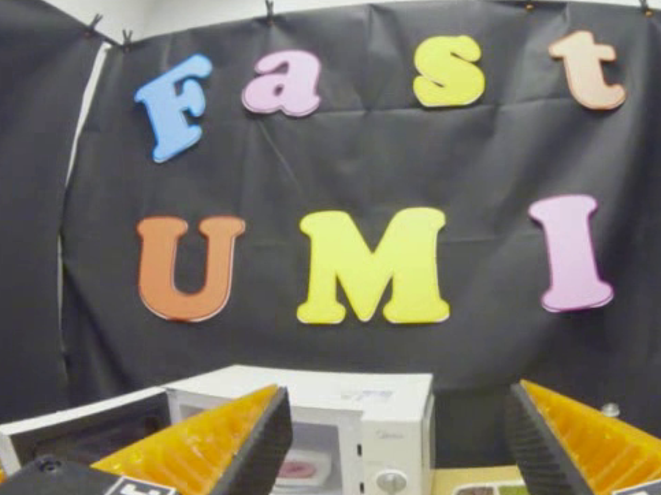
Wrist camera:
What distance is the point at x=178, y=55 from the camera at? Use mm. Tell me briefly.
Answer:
The depth of the point at x=178, y=55 is 1163 millimetres.
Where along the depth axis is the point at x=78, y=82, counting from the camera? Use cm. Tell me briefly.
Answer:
The point at x=78, y=82 has a depth from the camera of 111.9 centimetres.
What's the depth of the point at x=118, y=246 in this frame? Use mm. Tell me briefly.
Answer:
The depth of the point at x=118, y=246 is 1084 millimetres.
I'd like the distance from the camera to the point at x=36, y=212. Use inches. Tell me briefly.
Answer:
From the viewpoint of this photo, the point at x=36, y=212 is 41.0 inches away.
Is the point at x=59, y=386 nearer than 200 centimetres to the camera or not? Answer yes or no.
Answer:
yes
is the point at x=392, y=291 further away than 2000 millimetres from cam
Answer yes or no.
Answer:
no
